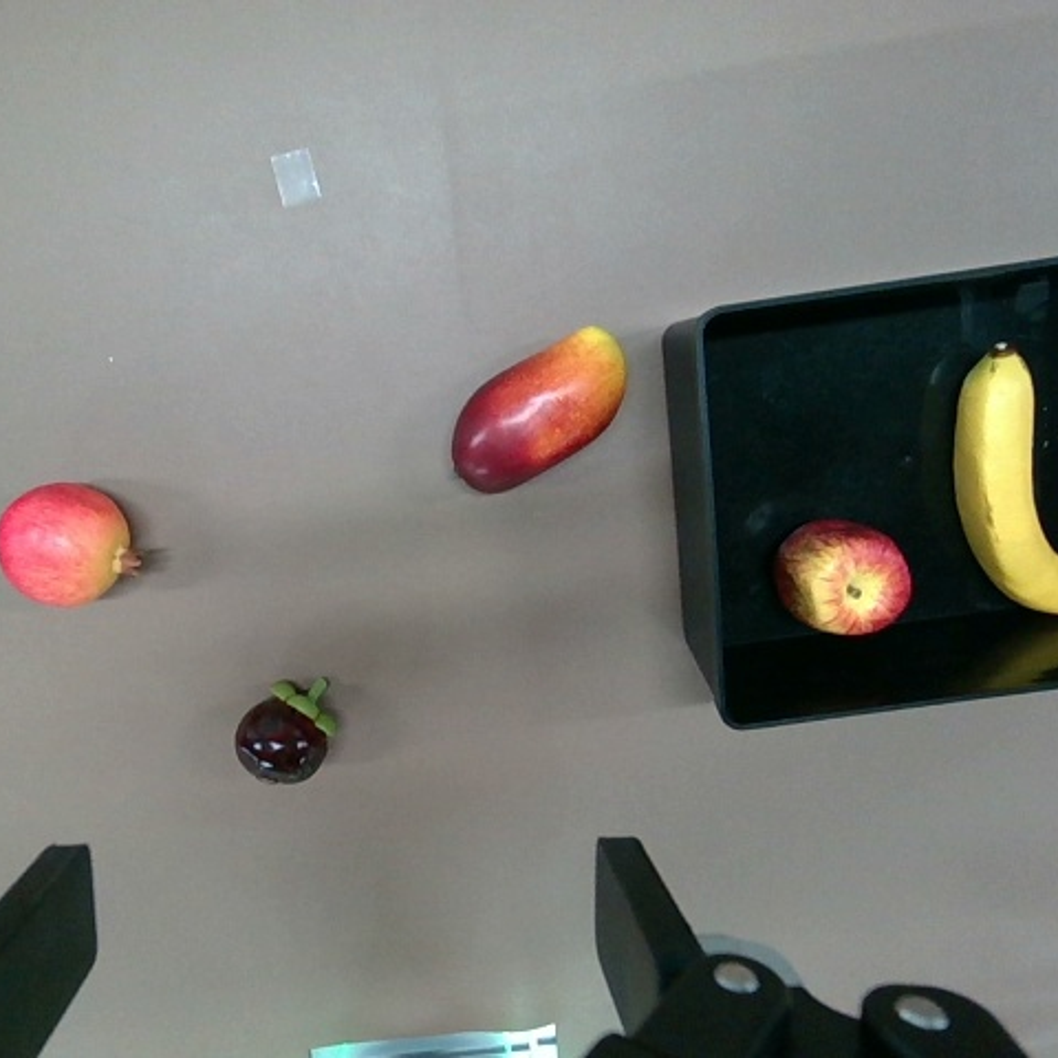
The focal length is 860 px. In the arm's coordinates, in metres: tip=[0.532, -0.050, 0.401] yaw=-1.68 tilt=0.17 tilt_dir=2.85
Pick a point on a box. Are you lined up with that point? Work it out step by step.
Box: pixel (695, 532)
Spot straight below the gripper: (406, 473)
Gap right in the picture ≈ 0.171 m
Gap up in the picture ≈ -0.028 m
Picture right, in the arm's axes = (cos(yaw), sin(yaw)) = (cos(-1.68), sin(-1.68)) = (-0.109, -0.994)
Picture up, in the arm's axes = (-sin(yaw), cos(yaw)) = (0.994, -0.109)
Move = gap right × picture right + gap up × picture up = 0.171 × (-0.109, -0.994) + (-0.028) × (0.994, -0.109) = (-0.046, -0.167) m
Target = tip + move = (0.532, -0.050) + (-0.046, -0.167) = (0.486, -0.217) m
Length of the move = √((-0.046)² + (-0.167)²) = 0.173 m
Lined up (within 0.02 m)? 0.173 ≥ 0.02, so no
